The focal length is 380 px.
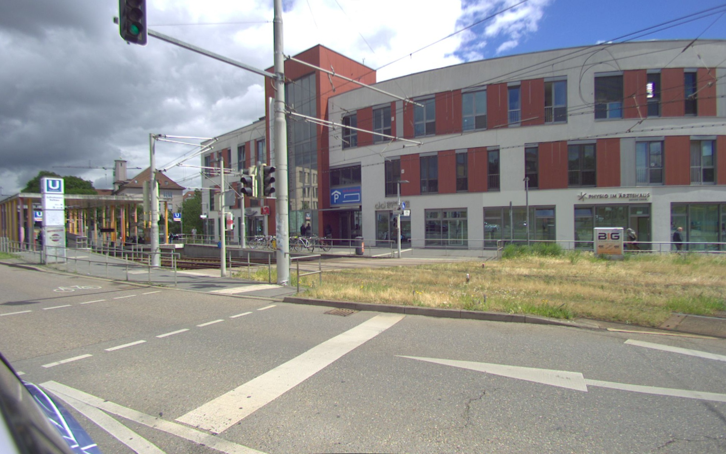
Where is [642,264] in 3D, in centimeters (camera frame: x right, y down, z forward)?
(1045, 137, 1382)

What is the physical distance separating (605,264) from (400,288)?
1086cm

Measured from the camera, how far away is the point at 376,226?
95.2ft

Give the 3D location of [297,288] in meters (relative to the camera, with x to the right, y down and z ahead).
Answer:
(-1.61, 1.63, 10.10)

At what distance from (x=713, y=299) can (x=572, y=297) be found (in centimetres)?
222

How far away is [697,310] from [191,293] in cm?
1057

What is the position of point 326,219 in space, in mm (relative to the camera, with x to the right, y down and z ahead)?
(-2567, -491, 31575)

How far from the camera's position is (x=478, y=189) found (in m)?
25.2

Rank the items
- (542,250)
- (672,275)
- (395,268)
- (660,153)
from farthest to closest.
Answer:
(660,153), (542,250), (395,268), (672,275)

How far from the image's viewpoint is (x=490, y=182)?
82.2ft

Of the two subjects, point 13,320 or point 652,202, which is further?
point 652,202

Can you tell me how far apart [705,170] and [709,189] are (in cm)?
118

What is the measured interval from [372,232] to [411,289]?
19630mm

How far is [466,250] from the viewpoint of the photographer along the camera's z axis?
25.4 metres

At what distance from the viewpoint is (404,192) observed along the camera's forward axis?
27.5 metres

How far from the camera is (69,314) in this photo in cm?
712

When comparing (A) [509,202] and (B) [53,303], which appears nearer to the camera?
(B) [53,303]

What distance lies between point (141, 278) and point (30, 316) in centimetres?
645

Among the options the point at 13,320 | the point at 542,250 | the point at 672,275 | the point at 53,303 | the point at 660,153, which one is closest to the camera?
the point at 13,320

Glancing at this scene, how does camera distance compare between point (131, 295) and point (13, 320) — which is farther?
point (131, 295)

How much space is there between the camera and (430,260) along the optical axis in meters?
19.2

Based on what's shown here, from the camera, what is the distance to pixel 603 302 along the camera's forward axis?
296 inches

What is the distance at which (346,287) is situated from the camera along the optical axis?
9.10 m
